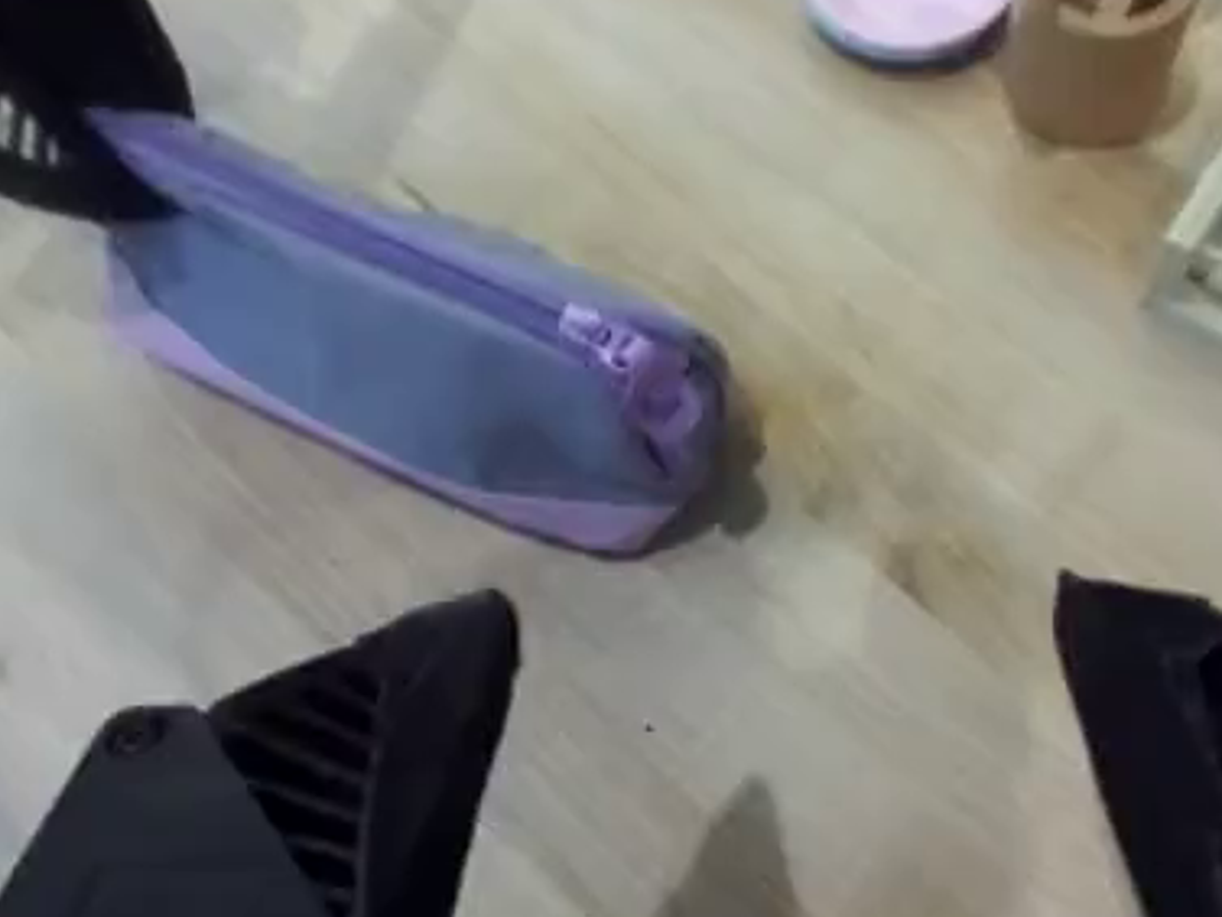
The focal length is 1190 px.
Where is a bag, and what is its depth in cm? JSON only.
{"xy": [502, 378], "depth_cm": 32.1}
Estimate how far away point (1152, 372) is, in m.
0.397
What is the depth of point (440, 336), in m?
0.319
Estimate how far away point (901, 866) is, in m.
0.349
